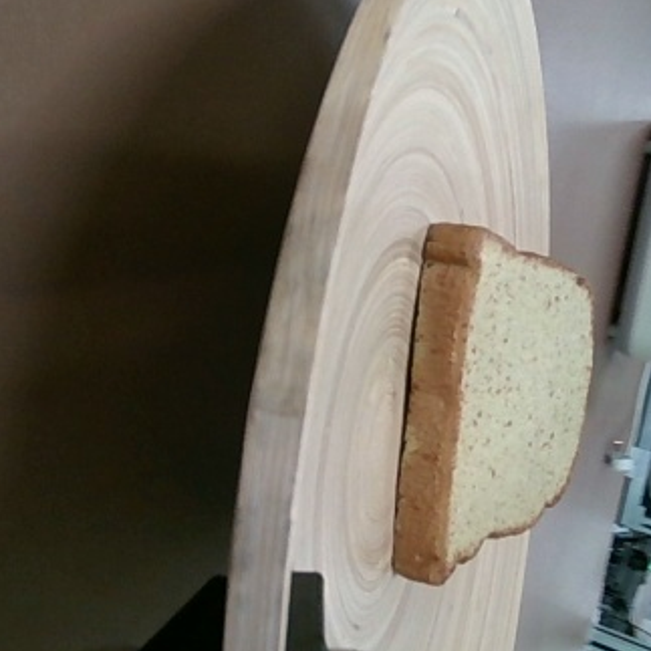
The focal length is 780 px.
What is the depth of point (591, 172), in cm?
59.8
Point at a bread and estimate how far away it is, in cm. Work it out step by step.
Position in the image: (502, 355)
Opposite edges: (482, 542), (513, 247)
Apparent size = sqrt((513 - 482)^2 + (542 - 247)^2) = 297 px
Real size ≈ 9.7 cm
Distance = focal length * real size / apparent size = 780 * 9.7 / 297 = 25.5 cm
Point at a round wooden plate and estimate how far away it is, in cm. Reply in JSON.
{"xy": [430, 123], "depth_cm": 21.0}
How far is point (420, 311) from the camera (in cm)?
22.9
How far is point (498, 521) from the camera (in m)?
0.267
